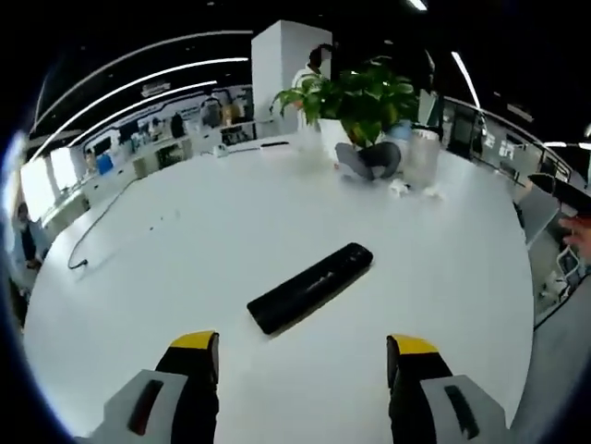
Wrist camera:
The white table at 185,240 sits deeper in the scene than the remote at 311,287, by 0.080 meters.
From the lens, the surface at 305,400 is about 0.115 meters away.
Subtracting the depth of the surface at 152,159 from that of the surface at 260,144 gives -1.387 meters.
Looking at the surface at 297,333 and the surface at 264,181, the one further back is the surface at 264,181.
